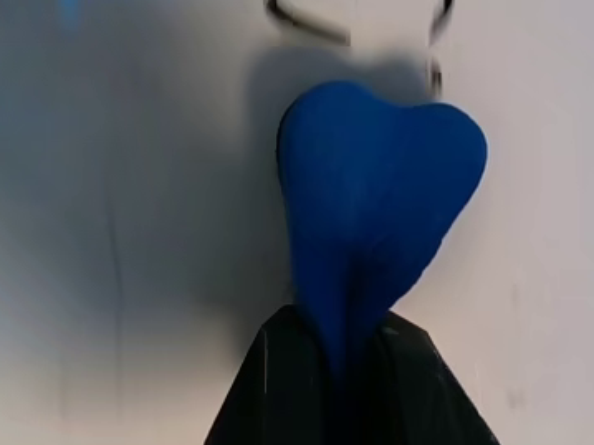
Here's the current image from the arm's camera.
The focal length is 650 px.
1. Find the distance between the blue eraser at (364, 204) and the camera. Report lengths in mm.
Looks like 107 millimetres.
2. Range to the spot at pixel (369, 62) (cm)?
Its depth is about 11.5 centimetres.
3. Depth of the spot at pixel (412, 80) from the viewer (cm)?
The depth is 11.9 centimetres.
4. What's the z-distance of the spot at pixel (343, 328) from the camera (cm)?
Approximately 10.6 centimetres.
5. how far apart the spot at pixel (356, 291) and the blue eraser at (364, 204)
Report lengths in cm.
Straight line: 1.4 centimetres.
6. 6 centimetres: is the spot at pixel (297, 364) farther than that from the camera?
yes
